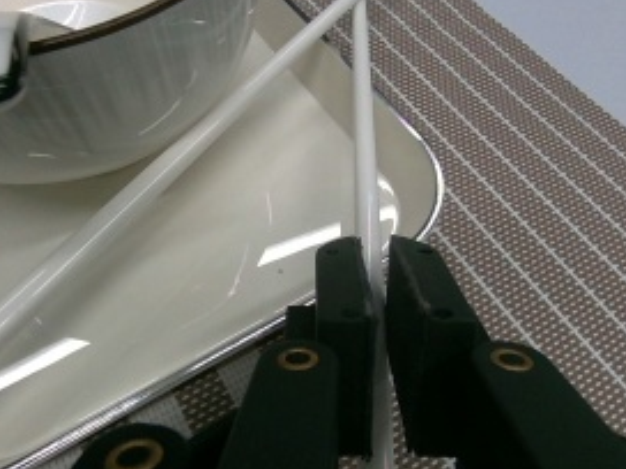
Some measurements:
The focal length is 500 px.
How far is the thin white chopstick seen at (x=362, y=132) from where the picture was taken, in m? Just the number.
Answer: 0.144
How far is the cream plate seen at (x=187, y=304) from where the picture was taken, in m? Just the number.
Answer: 0.132
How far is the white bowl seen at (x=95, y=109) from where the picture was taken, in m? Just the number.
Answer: 0.100
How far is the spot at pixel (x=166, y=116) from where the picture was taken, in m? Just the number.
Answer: 0.115
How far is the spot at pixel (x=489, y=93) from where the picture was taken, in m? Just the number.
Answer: 0.183
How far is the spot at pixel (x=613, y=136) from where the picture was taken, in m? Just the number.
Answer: 0.174
